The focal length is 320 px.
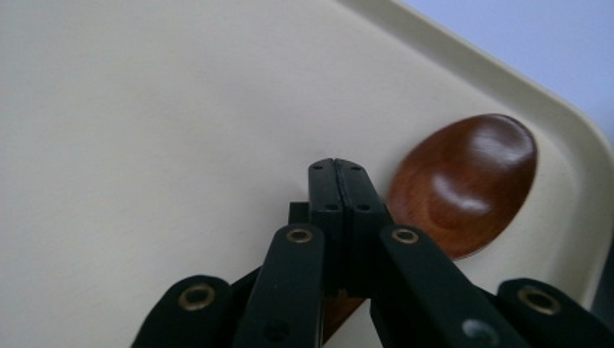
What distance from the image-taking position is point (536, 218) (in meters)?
0.122

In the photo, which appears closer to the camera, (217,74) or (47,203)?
(47,203)

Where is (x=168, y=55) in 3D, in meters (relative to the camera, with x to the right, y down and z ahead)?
(-0.060, -0.052, 0.138)

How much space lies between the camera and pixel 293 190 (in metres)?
0.119

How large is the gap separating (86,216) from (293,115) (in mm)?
85

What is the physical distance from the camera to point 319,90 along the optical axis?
5.40 inches

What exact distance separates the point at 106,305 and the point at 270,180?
0.067 m

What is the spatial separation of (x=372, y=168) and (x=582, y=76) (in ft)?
0.422

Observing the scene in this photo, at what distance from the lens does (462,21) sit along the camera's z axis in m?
0.166

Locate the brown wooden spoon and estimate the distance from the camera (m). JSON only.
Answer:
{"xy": [467, 184], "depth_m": 0.112}

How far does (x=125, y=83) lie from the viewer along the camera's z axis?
0.131m

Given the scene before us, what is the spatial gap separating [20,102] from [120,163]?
5.0cm

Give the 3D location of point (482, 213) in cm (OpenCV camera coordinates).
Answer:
(6.3, 1.4, 11.1)

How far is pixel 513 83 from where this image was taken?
0.136 meters

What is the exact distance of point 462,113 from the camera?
5.44 inches

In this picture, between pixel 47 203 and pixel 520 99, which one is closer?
pixel 47 203

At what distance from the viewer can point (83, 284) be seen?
0.101 meters
